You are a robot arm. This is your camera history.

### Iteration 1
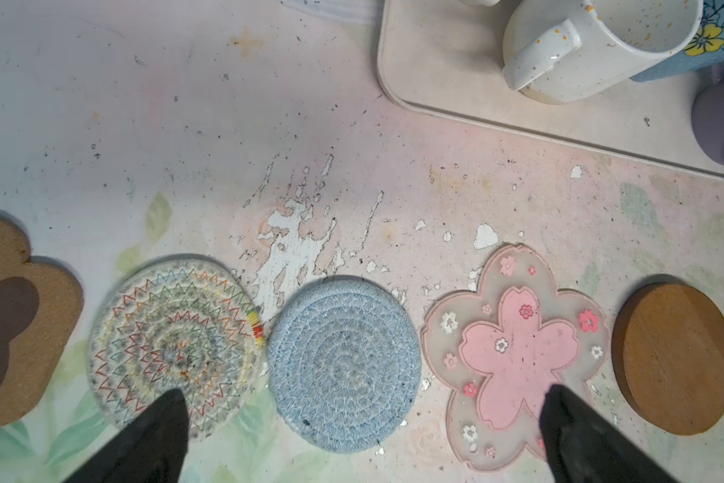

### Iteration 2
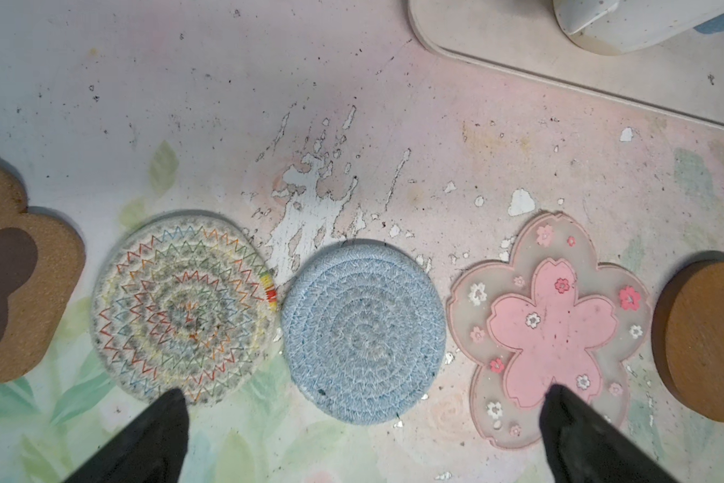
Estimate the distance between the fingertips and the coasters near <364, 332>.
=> About 14.1cm
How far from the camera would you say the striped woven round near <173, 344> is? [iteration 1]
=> About 23.2cm
